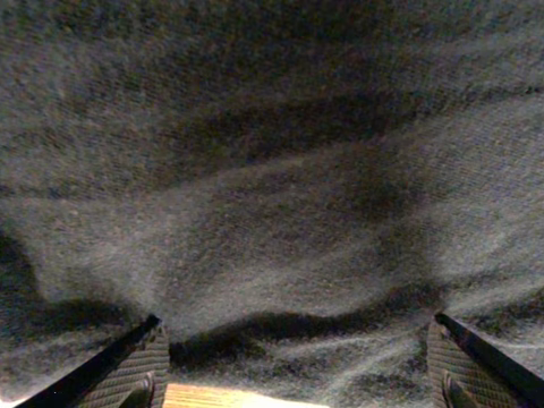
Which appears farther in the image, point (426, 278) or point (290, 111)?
point (426, 278)

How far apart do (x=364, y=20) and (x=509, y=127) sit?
0.04 meters

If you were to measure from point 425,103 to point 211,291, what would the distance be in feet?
0.22

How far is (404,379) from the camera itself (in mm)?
113

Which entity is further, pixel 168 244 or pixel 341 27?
pixel 168 244

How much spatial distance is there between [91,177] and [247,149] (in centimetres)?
3.4

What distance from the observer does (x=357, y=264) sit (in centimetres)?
9.1

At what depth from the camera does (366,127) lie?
0.07 metres

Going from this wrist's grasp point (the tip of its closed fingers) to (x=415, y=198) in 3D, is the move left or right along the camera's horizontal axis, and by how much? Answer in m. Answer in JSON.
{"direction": "right", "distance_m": 0.026}

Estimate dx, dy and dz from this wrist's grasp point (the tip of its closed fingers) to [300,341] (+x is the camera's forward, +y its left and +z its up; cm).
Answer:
(0.7, -0.1, -0.4)

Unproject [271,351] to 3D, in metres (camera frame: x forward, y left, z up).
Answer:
(0.104, 0.000, -0.042)

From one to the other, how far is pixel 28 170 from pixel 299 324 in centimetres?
7.3

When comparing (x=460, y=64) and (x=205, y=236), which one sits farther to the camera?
(x=205, y=236)

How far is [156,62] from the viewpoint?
0.220ft

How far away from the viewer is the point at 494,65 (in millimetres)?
66

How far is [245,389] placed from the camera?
0.11 meters

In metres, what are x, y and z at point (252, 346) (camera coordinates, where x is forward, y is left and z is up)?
(0.104, 0.005, -0.040)

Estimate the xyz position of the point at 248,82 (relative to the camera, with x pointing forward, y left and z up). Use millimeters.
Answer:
(69, 4, 22)

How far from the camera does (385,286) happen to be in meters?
0.09

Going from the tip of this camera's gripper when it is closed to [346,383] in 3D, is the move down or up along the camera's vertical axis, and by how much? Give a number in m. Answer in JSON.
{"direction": "down", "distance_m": 0.023}

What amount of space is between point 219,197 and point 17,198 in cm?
4.3

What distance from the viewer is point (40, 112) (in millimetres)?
72

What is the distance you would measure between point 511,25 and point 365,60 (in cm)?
2.7

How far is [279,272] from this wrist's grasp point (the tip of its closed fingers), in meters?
0.02

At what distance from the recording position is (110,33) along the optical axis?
2.54 inches
